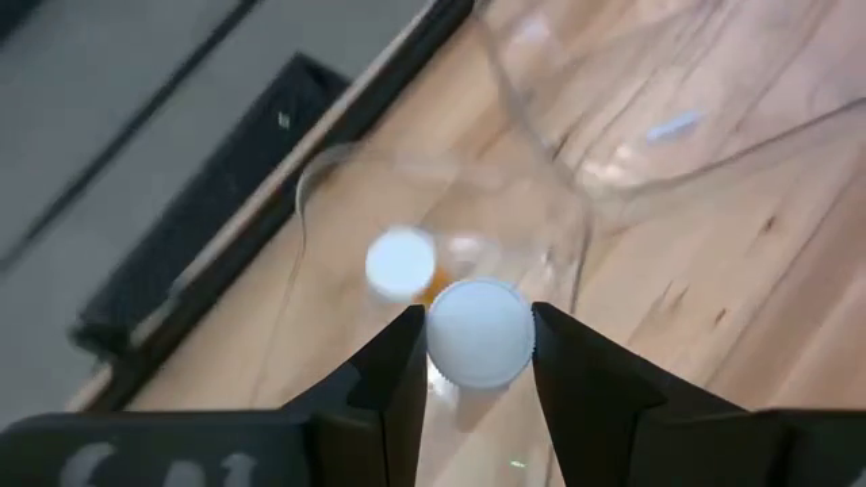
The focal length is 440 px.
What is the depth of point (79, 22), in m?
1.78
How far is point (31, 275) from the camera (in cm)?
147.0
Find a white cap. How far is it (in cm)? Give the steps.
Pixel: (479, 315)
Endpoints: (480, 279), (480, 388)
Span in pixels = 388 − 279 = 109 px
Physical span ≈ 2.6 cm
Depth = focal length × physical span / span in pixels = 440 × 2.6 / 109 = 10.5 cm
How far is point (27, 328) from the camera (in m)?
1.42
